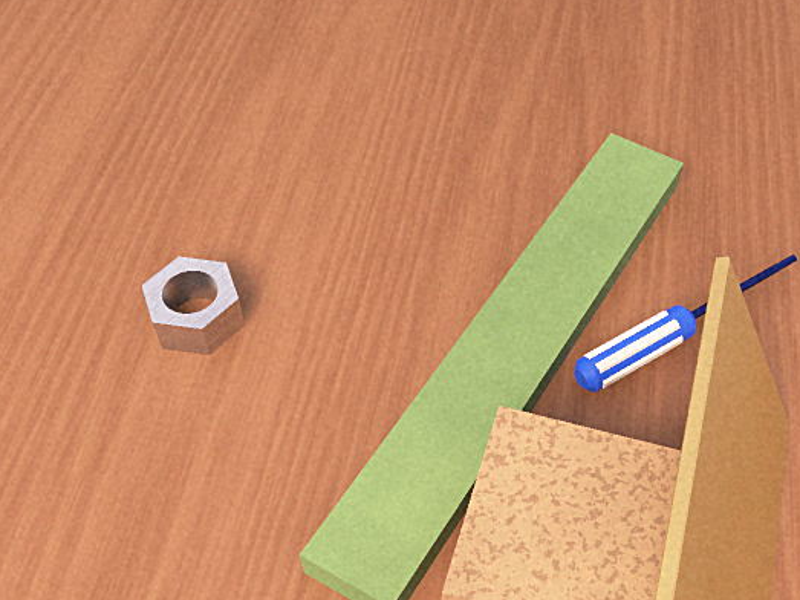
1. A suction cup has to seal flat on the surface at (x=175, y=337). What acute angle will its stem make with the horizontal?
0 degrees
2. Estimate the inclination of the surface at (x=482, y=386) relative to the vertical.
90 degrees
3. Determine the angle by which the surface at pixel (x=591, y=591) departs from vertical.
90 degrees
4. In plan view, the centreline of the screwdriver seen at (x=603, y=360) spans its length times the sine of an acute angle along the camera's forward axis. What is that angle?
32 degrees
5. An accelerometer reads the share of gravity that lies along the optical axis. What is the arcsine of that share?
52 degrees
